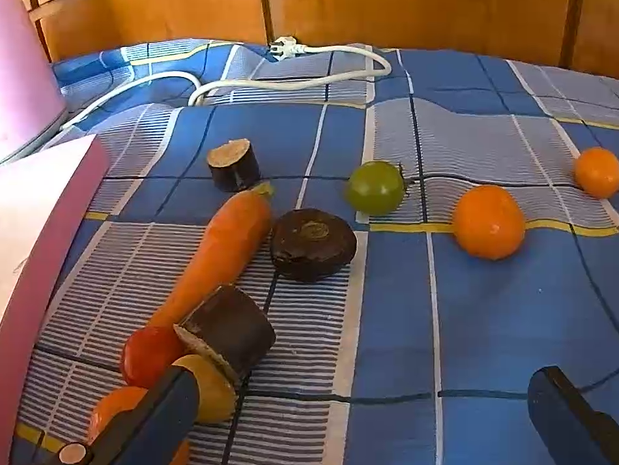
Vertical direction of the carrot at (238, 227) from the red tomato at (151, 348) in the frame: up
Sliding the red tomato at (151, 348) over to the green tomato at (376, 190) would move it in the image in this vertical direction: up.
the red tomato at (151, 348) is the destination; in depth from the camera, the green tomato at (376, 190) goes closer
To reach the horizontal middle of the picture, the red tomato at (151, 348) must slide right.
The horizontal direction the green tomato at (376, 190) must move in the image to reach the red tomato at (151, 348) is left.
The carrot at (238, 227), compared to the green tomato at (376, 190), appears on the left side in the image.
